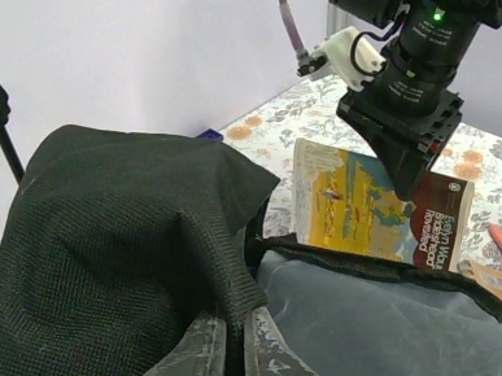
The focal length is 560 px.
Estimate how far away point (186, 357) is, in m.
0.103
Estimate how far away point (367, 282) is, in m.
0.368
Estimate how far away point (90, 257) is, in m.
0.136
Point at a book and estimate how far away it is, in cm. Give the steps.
Location: (350, 217)
Edges: (294, 188), (464, 232)
Size in the image = sqrt((464 - 294)^2 + (232 - 188)^2) = 176 px
Physical size ≈ 18.8 cm
Depth = focal length * physical size / size in the image = 560 * 18.8 / 176 = 59.8 cm
